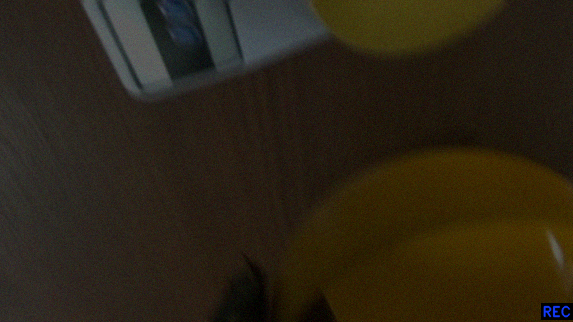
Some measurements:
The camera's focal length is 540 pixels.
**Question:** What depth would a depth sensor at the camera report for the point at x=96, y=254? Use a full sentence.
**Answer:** The distance between the lens and the point at x=96, y=254 is 38.4 cm.

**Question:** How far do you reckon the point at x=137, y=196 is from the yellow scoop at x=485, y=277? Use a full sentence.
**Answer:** The point at x=137, y=196 and the yellow scoop at x=485, y=277 are 28.7 cm apart.

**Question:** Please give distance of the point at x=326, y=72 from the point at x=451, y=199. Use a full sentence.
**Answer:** A string stretched from the point at x=326, y=72 to the point at x=451, y=199 would measure 27.1 cm.

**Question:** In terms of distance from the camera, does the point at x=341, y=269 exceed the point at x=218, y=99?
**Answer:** No

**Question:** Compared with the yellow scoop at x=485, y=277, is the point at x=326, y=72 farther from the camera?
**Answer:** Yes

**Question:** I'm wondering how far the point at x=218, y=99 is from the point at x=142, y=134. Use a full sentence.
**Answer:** As the crow flies, the point at x=142, y=134 to the point at x=218, y=99 is 4.9 cm.

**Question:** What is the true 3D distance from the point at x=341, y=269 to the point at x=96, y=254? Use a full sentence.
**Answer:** The 3D distance between the point at x=341, y=269 and the point at x=96, y=254 comes to 33.9 cm.

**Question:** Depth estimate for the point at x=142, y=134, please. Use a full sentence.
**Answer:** The point at x=142, y=134 appears at a camera distance of 32.2 cm.

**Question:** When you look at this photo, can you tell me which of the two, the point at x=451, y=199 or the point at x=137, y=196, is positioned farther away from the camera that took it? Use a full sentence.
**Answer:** As for the point at x=451, y=199 and the point at x=137, y=196, the farther away is the point at x=137, y=196.

